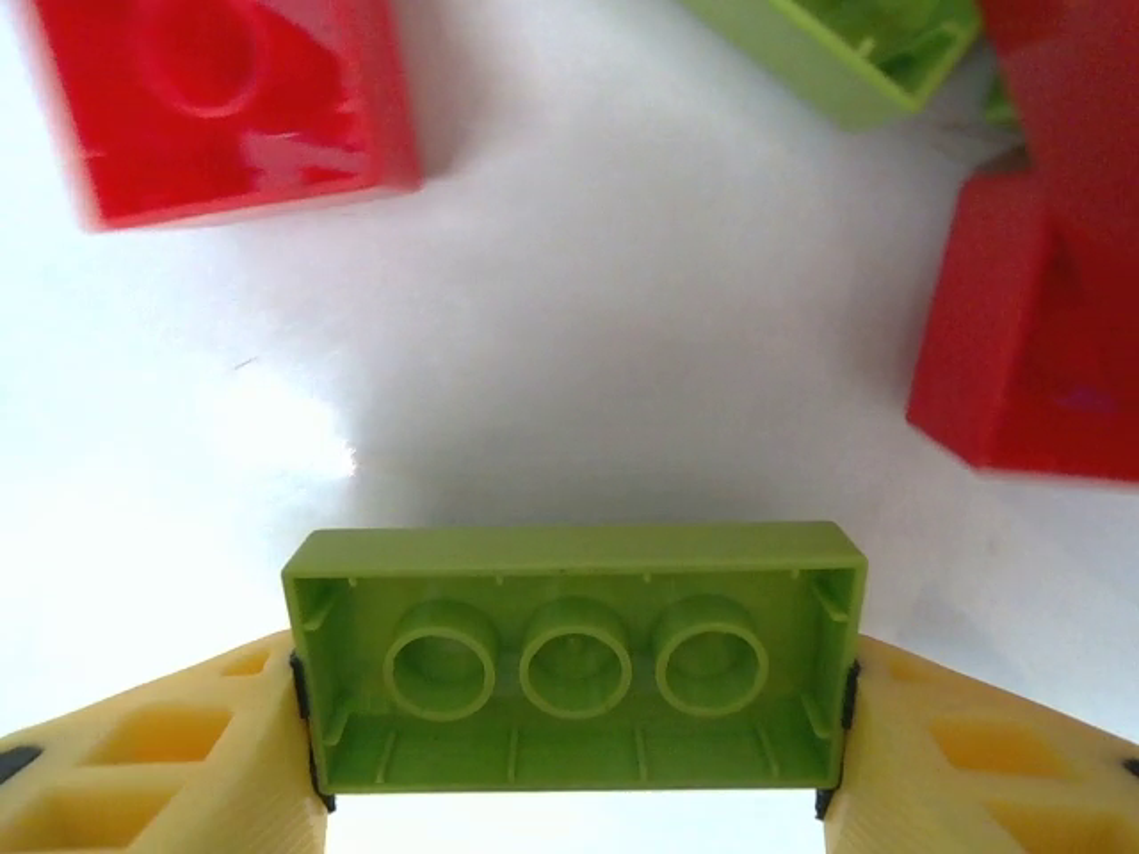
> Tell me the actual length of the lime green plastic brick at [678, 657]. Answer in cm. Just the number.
6.3
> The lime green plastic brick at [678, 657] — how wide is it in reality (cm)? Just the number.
3.1
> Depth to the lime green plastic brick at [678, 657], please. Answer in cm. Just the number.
8.4
